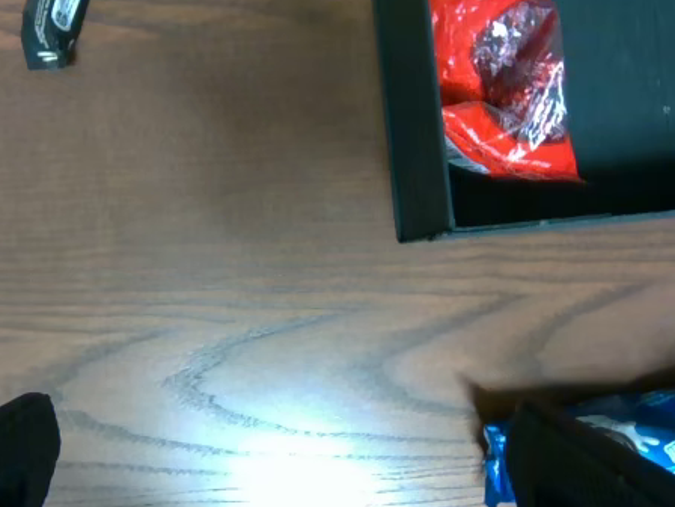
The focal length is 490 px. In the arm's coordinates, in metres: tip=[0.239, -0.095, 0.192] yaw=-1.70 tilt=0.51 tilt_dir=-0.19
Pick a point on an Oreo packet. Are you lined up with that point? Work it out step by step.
Oreo packet: at (54, 36)
Going straight down, the gripper lands at: (264, 324)
Offset right in the picture ≈ -0.124 m
Offset up in the picture ≈ 0.166 m
Picture right, in the arm's axes = (cos(yaw), sin(yaw)) = (cos(-1.70), sin(-1.70)) = (-0.129, -0.992)
Picture up, in the arm's axes = (-sin(yaw), cos(yaw)) = (0.992, -0.129)
Move = offset right * picture right + offset up * picture up = -0.124 * (-0.129, -0.992) + 0.166 * (0.992, -0.129) = (0.181, 0.102) m
Goal = tip + move = (0.239, -0.095) + (0.181, 0.102) = (0.420, 0.007) m
Length of the move = sqrt(0.181^2 + 0.102^2) = 0.208 m
Lined up (within 0.02 m)? 0.208 >= 0.02, so no
